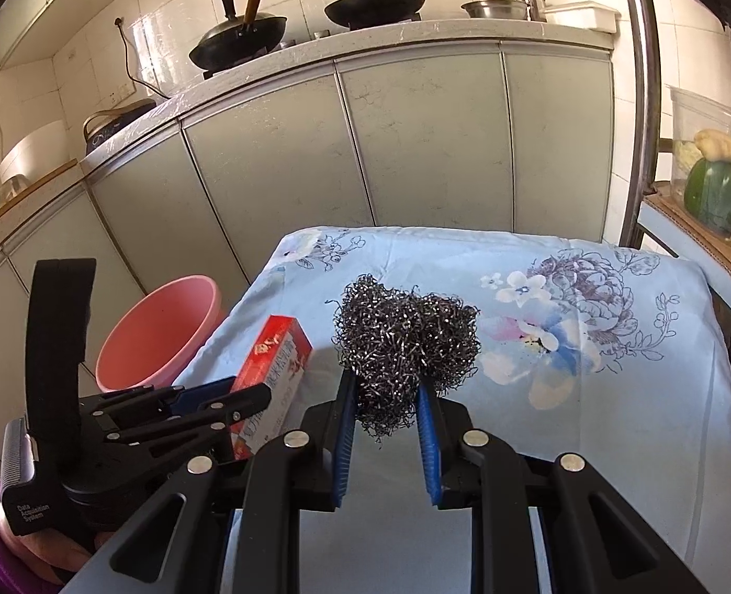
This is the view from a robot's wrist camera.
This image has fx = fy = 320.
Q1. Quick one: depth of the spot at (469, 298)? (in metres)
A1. 0.290 metres.

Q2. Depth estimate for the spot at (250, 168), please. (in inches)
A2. 27.9 inches.

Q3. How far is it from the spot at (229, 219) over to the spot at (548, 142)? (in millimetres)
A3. 888 millimetres.

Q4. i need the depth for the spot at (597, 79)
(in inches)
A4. 22.3 inches.

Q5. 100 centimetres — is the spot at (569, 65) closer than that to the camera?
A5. Yes.

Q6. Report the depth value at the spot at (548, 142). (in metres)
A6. 0.702 metres.

